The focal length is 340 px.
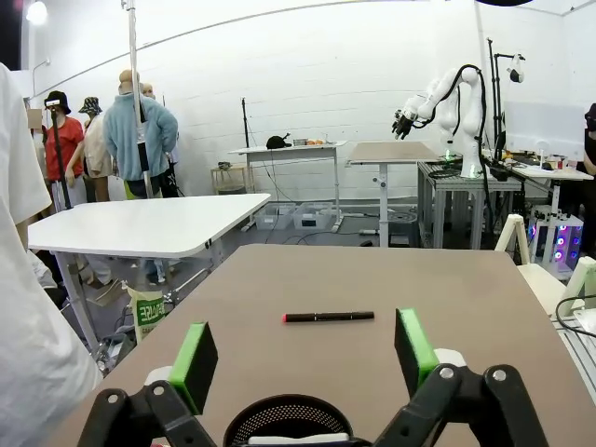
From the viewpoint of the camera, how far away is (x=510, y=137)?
6.619 feet

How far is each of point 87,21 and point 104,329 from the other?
5.14 m

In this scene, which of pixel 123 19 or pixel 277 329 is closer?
pixel 277 329

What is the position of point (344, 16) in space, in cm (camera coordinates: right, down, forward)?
(50.8, -256.3, 340.8)

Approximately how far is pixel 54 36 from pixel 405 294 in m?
7.01

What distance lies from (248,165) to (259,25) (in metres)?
1.82

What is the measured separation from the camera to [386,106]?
3675 mm

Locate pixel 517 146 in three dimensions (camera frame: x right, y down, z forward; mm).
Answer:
(1534, -610, 2001)

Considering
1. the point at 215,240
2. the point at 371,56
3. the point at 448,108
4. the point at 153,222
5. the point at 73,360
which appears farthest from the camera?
the point at 371,56

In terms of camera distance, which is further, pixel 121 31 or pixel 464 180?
pixel 121 31

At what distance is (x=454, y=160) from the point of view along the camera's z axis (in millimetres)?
2560

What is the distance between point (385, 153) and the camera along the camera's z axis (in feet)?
7.68

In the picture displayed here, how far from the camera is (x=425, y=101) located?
2021mm

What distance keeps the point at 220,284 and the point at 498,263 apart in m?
0.54

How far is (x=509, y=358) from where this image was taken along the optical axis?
350 millimetres

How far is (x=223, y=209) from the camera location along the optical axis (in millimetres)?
1118

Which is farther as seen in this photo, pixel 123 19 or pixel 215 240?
pixel 123 19

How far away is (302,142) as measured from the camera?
11.459ft

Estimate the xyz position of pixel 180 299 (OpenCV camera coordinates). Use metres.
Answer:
(-0.878, 0.485, 2.314)

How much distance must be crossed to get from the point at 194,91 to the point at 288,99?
1344 mm

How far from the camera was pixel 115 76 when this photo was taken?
433.4 centimetres

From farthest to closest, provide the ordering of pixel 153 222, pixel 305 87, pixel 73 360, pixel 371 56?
pixel 305 87 > pixel 371 56 > pixel 153 222 > pixel 73 360

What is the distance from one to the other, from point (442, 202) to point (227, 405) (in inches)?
78.38
